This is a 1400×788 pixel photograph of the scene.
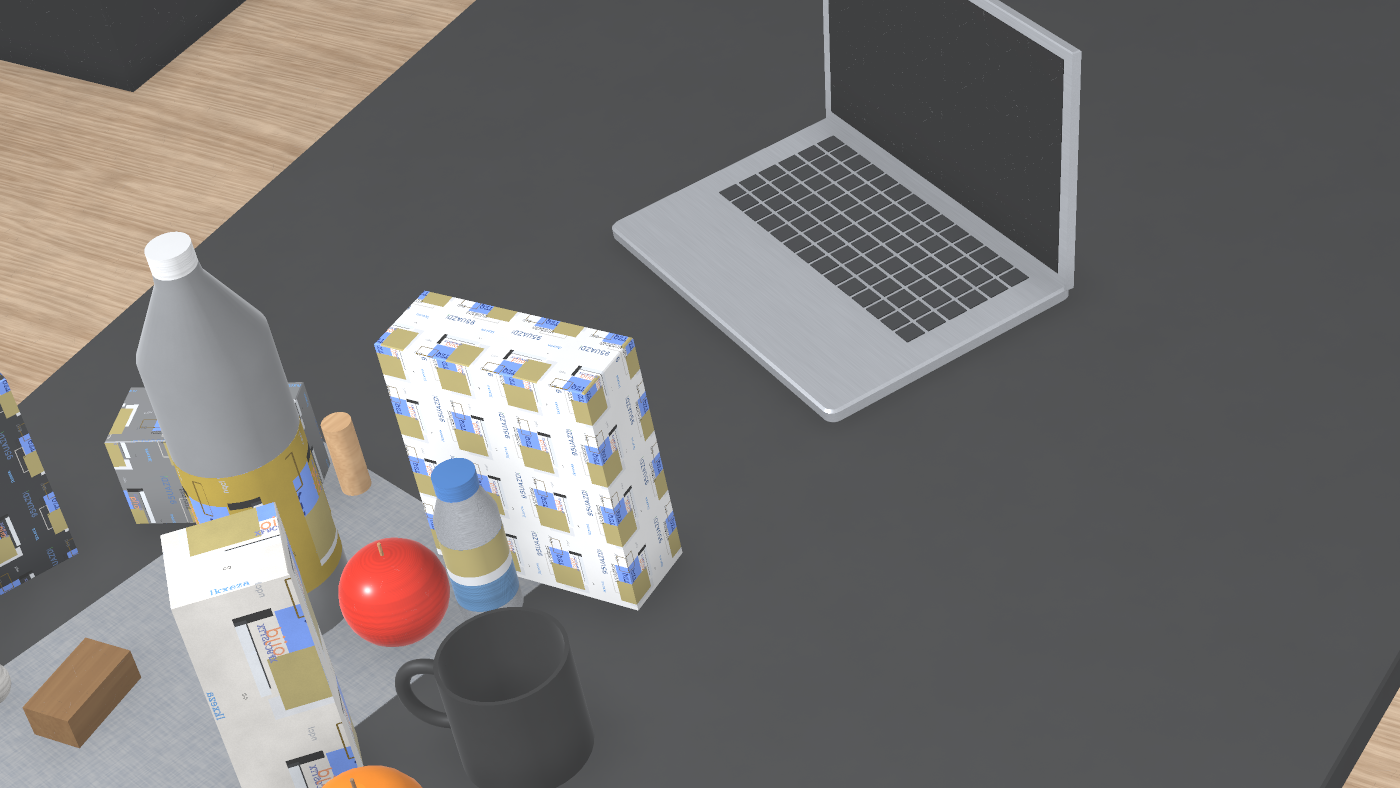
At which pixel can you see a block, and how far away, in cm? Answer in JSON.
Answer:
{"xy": [82, 692], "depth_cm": 184.6}

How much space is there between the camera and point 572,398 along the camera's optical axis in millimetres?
1746

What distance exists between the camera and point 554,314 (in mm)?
2133

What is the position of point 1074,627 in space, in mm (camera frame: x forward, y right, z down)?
(1777, 242, 151)

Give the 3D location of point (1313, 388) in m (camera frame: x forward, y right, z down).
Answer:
(1.918, 0.428, -0.004)

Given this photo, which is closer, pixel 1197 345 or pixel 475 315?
pixel 475 315

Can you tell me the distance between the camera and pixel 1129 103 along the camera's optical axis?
7.297ft

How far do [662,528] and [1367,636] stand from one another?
468 millimetres

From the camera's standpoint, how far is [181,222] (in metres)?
3.519

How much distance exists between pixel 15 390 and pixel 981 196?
159.4cm

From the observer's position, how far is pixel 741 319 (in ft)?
6.785

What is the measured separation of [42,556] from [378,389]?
11.09 inches

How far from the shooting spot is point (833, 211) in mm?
2154

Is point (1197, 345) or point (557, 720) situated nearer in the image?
point (557, 720)

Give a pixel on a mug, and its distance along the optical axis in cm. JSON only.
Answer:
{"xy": [502, 669], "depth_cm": 178.5}

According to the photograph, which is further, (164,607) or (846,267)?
(846,267)

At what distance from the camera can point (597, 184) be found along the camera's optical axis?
2.261m

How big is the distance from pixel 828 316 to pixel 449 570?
0.378 m

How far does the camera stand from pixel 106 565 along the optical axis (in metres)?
1.987
